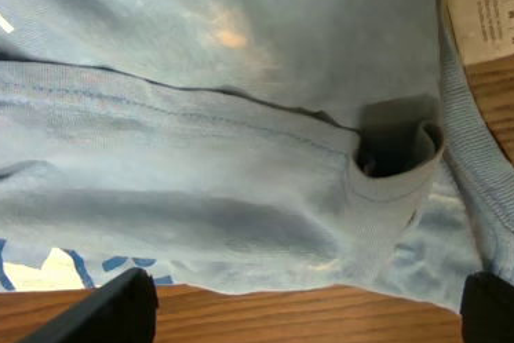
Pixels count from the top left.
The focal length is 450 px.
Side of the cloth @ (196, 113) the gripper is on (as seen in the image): right
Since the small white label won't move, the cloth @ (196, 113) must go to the right in the image to meet it.
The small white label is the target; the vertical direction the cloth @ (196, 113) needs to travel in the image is up.
